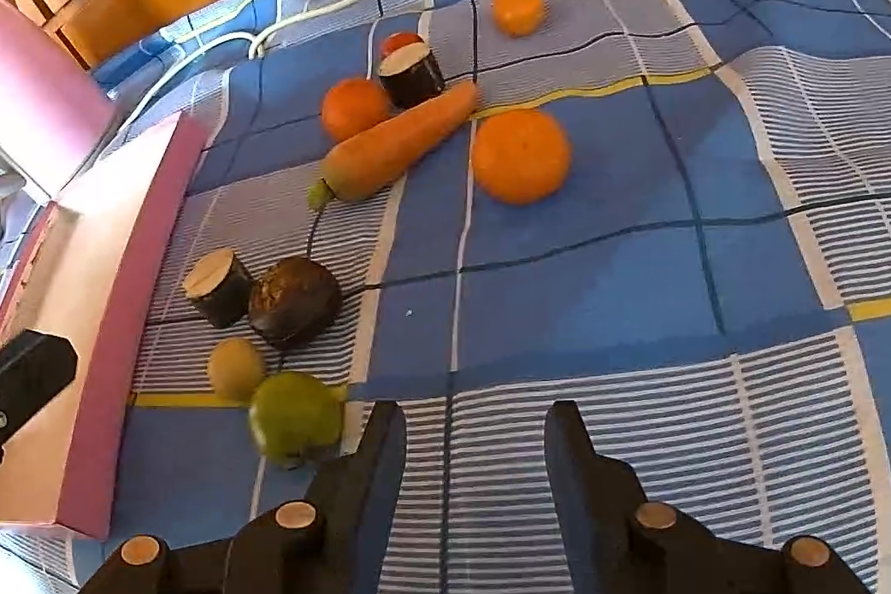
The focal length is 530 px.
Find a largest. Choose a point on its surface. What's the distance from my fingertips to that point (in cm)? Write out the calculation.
Where the fingertips would meet: pixel (476, 419), depth ≈ 12.9 cm
Largest: pixel (519, 155), depth ≈ 20.0 cm
Ahead = object depth - fingertip depth = 20.0 - 12.9 = 7.1 cm
Right of the fingertips ≈ 1.7 cm
Down from the fingertips ≈ -8.2 cm
Straight-line distance = sqrt(ahead^2 + right^2 + down^2) = sqrt(7.1^2 + 1.7^2 + (-8.2)^2) = 11.0 cm
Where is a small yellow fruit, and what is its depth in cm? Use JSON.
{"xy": [234, 366], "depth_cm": 19.0}
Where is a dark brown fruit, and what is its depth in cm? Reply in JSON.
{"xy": [295, 310], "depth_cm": 19.6}
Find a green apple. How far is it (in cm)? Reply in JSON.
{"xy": [295, 414], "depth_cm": 16.1}
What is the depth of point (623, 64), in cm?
25.6
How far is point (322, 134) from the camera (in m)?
0.30
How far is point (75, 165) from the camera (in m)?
0.41
